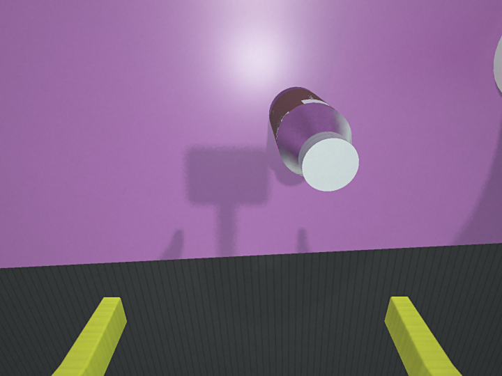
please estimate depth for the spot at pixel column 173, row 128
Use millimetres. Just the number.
289
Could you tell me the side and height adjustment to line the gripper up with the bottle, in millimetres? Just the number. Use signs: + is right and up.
(31, 42)
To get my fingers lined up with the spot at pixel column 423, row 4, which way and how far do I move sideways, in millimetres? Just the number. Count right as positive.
134
